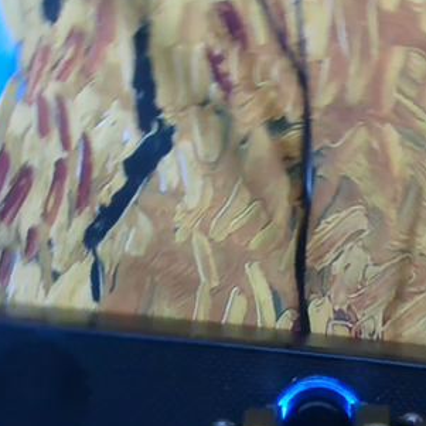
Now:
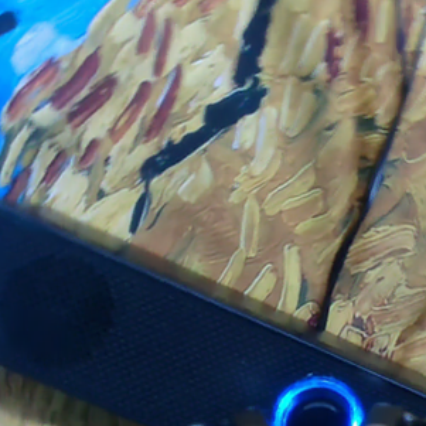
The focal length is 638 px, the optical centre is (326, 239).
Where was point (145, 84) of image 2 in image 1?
[59, 162]
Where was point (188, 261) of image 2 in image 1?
[158, 309]
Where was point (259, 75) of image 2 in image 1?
[162, 116]
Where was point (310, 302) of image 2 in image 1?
[287, 310]
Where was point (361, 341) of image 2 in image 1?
[349, 332]
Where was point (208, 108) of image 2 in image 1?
[125, 162]
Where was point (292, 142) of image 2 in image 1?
[216, 166]
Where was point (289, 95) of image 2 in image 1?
[197, 124]
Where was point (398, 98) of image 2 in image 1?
[300, 90]
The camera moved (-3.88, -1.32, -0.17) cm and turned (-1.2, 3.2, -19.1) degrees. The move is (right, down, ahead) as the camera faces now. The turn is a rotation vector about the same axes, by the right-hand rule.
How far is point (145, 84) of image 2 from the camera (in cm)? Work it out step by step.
Same point in image 1: (59, 162)
Lens distortion: small
Corrected for the turn = (59, 162) rotated by (1.2, -3.2, 19.1) degrees = (59, 55)
Disparity in x = 59 - 145 = -86 px
Pixels from centre = 59 - 326 = -267 px
Depth = (focal length * move right - pixels from centre * move ahead) / disparity = (638 * (-3.88) - (-267) * (-0.17)) / (-86) = (-2475.44 - 45.39) / (-86) = -2520.83 / (-86) = 29.3 cm
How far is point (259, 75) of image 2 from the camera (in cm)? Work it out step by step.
Same point in image 1: (162, 116)
Lens distortion: small
Corrected for the turn = (162, 116) rotated by (1.2, -3.2, 19.1) degrees = (176, 47)
Disparity in x = 176 - 259 = -83 px
Pixels from centre = 176 - 326 = -150 px
Depth = (focal length * move right - pixels from centre * move ahead) / disparity = (638 * (-3.88) - (-150) * (-0.17)) / (-83) = (-2475.44 - 25.5) / (-83) = -2500.94 / (-83) = 30.1 cm
